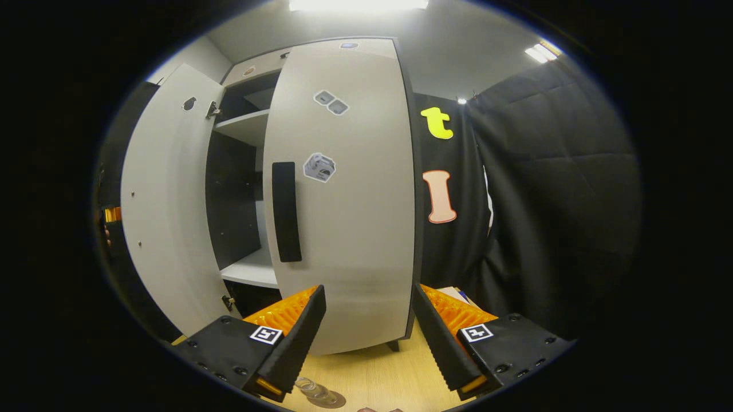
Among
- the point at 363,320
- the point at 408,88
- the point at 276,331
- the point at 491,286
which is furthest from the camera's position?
the point at 491,286

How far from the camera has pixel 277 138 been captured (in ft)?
0.927

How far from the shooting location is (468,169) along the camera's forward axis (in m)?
0.938

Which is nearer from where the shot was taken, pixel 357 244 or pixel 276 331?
pixel 276 331

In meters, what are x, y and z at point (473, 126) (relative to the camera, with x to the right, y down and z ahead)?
(0.687, -0.616, 0.920)

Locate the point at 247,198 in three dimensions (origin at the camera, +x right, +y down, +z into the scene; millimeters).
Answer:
(-421, -49, 537)

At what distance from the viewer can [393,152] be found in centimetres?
30.8

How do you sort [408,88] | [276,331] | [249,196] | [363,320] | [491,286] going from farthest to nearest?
[491,286], [249,196], [363,320], [408,88], [276,331]

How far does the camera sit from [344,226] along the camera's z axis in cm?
31.2

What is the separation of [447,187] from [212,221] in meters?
1.033

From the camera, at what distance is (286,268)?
30.4 cm

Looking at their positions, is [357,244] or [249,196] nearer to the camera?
[357,244]

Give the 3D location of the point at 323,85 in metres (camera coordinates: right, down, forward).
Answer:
(-0.090, -0.289, 0.281)

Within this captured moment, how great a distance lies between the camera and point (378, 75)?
28.8cm

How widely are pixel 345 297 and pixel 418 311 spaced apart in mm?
249

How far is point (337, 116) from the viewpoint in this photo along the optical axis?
0.293m

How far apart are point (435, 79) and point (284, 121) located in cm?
138.0

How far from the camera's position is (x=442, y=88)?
1015 millimetres

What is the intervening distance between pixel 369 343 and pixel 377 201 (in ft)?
1.333

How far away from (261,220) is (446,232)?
2.887ft

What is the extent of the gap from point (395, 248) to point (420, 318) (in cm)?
21.3

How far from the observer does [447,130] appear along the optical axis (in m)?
0.963

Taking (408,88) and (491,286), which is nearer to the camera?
(408,88)
